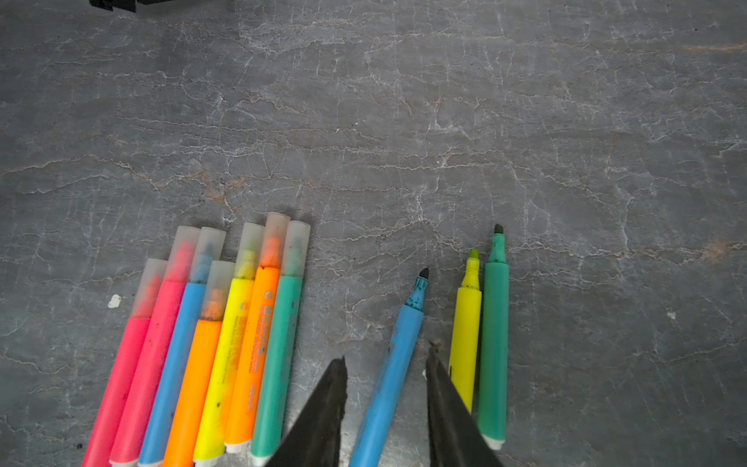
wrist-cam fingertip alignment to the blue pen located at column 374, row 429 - Left: 3 millimeters / down: 77 millimeters
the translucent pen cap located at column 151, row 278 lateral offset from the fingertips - Left: 149 millimeters
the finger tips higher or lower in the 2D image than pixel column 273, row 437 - Higher
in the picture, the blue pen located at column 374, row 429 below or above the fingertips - Below
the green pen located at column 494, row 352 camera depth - 158 millimeters
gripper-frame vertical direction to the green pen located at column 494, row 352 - Down
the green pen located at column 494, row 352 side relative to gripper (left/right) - Right
